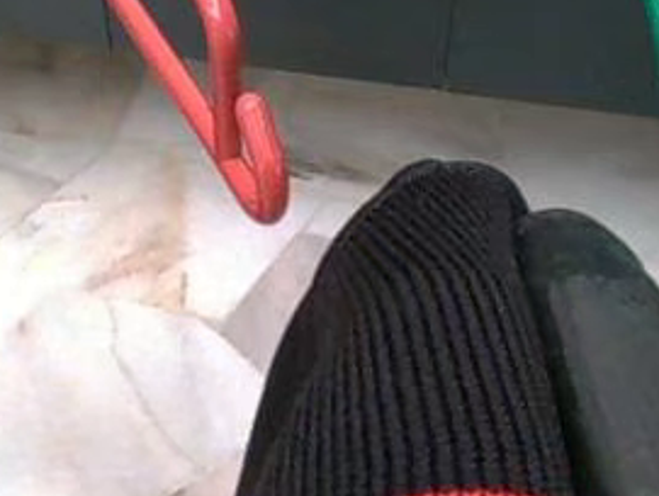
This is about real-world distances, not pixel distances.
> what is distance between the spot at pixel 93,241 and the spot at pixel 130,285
Measured in 3D, the distance from the spot at pixel 93,241 to the spot at pixel 130,285 is 10.1 cm.
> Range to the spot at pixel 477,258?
Measured from the camera, the spot at pixel 477,258 is 7.3 cm away.
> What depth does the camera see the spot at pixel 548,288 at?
The distance between the lens and the spot at pixel 548,288 is 7.1 cm.
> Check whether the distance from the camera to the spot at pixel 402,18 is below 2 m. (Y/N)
Y
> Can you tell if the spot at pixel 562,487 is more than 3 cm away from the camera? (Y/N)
Y
